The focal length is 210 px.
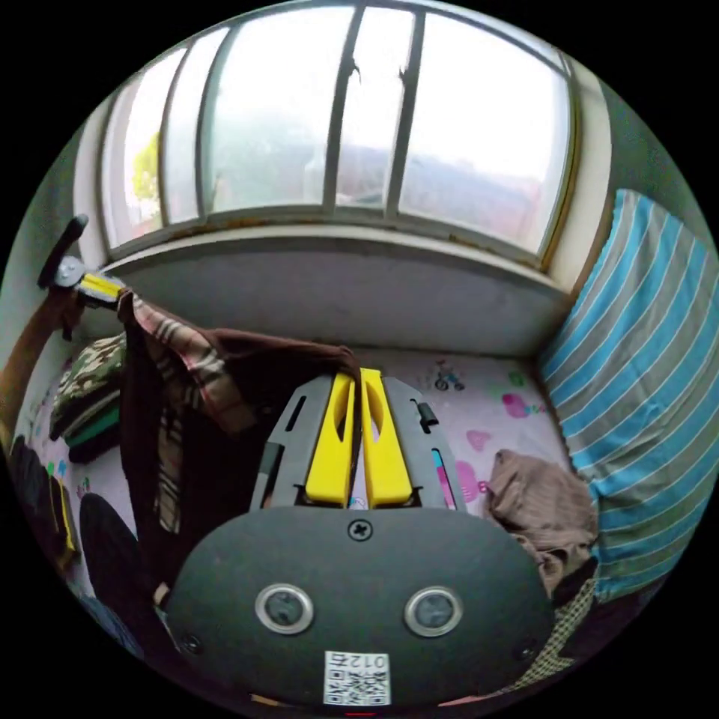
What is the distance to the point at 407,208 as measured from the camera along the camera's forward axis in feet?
2.154

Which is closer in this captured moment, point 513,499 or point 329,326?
point 513,499

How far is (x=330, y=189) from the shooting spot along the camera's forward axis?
1.907 ft

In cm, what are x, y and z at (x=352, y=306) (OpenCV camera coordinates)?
(-3.0, -20.9, 72.9)

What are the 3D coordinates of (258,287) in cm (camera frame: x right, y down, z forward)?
(-36.1, -27.3, 66.3)

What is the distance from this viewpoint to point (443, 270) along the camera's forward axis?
2.037 ft

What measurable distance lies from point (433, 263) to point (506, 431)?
0.632 meters

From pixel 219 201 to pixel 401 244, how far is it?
763 mm

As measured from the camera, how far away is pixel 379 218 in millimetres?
674

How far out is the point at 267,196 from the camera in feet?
2.009

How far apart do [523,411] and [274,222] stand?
1234 millimetres

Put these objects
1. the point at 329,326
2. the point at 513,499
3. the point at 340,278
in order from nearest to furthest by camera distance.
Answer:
the point at 513,499, the point at 340,278, the point at 329,326

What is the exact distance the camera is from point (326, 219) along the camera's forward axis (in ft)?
2.178

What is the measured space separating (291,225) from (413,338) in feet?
2.099

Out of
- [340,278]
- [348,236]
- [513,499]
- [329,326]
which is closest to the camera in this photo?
[513,499]

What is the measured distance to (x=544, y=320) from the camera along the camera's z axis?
0.741 m

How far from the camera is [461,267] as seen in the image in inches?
23.57

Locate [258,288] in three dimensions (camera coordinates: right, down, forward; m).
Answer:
(-0.362, -0.271, 0.665)

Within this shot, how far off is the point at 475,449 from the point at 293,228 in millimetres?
932

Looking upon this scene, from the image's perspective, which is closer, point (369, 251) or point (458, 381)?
point (369, 251)

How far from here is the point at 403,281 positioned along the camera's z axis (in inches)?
25.84

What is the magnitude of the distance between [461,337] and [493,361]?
24.3 cm
